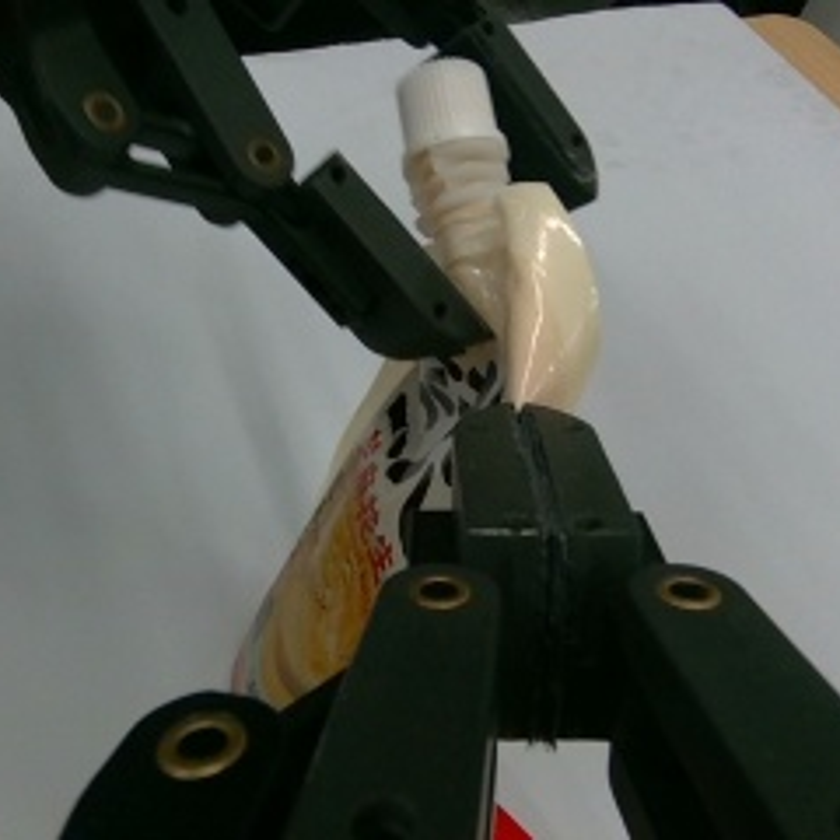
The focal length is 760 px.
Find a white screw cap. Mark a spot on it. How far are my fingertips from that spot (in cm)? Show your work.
Where the fingertips would meet: at (510, 463), depth: about 11.2 cm
White screw cap: at (442, 89), depth: about 11.7 cm
Forward = object depth - fingertip depth = 11.7 - 11.2 = 0.5 cm
Right of the fingertips: about -1.0 cm
Down from the fingertips: about -5.8 cm
Total distance = sqrt(forward^2 + right^2 + down^2) = sqrt(0.5^2 + (-1.0)^2 + (-5.8)^2) = 5.9 cm
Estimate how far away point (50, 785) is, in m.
0.196
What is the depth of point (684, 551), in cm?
25.9
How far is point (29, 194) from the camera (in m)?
0.317
